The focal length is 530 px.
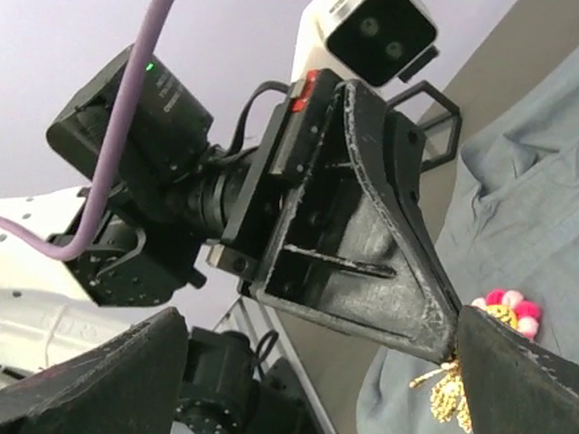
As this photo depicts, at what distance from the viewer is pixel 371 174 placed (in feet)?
0.666

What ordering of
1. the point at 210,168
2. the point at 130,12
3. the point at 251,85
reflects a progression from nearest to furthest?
the point at 210,168
the point at 130,12
the point at 251,85

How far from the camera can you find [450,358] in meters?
0.156

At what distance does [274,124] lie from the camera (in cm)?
23.0

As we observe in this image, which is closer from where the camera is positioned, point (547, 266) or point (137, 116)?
point (137, 116)

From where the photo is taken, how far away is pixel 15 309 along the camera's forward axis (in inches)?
17.68

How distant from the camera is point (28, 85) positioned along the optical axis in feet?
2.152

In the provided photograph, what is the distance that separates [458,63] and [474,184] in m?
0.337

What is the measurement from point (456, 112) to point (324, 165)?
0.465 m

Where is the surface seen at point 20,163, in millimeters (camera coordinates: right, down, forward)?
(-330, -65, 680)

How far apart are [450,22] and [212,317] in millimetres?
560

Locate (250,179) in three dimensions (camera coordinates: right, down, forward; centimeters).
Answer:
(-1.6, -1.6, 22.6)

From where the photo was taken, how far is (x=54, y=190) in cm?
70.0

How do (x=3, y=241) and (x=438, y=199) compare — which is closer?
(x=3, y=241)

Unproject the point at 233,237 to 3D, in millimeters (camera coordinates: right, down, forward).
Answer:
(-23, 8, 217)

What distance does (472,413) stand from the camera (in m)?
0.128

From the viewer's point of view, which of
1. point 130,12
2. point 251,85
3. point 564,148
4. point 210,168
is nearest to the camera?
point 210,168

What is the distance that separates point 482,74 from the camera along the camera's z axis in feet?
2.158

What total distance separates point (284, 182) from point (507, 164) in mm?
338

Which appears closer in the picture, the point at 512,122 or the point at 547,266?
the point at 547,266

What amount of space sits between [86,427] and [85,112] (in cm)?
19.4

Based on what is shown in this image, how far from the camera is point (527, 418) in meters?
0.093

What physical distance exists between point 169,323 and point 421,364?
34.7cm
